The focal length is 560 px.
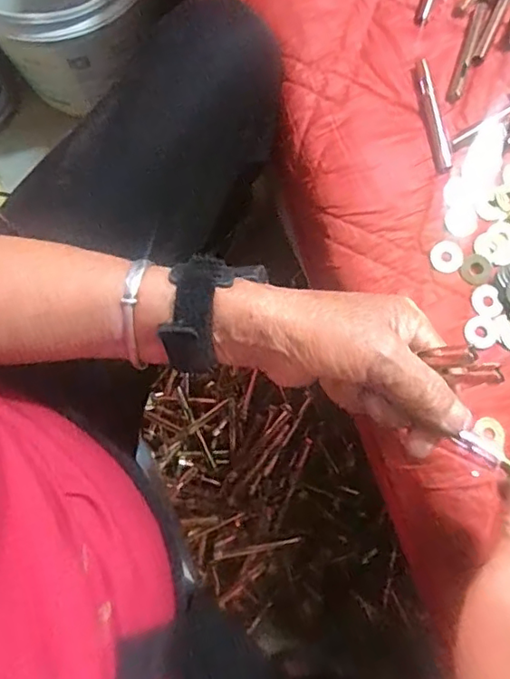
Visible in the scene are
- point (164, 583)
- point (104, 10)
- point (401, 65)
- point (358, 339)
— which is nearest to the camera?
point (358, 339)

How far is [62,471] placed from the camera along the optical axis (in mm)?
350

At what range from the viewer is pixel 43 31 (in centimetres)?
63.0

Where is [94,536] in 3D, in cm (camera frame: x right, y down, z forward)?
(-9.3, 11.2, 35.0)

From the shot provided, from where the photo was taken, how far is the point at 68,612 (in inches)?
11.69

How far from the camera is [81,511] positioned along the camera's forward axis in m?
0.35

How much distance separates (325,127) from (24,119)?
2.145 feet

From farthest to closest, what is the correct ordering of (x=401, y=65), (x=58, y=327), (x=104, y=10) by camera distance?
1. (x=104, y=10)
2. (x=401, y=65)
3. (x=58, y=327)

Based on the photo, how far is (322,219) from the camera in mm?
415

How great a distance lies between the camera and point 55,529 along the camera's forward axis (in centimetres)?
30.9

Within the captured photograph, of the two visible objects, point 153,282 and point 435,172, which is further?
point 435,172

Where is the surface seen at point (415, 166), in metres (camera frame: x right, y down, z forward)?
(0.121, -0.131, 0.409)

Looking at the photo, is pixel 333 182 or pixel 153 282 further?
pixel 333 182

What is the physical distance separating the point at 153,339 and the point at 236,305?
0.05m

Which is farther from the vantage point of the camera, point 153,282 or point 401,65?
point 401,65

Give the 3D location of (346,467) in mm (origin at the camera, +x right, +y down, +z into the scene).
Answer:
(105, 142, 677)

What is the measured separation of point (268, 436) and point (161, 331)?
0.37 metres

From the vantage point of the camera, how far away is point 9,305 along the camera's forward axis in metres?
0.30

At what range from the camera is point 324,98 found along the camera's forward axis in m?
0.41

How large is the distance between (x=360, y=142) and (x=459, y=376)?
20.0cm

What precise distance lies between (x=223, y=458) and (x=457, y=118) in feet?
1.52

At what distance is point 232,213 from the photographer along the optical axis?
459 millimetres

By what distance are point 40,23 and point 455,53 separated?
0.48 metres
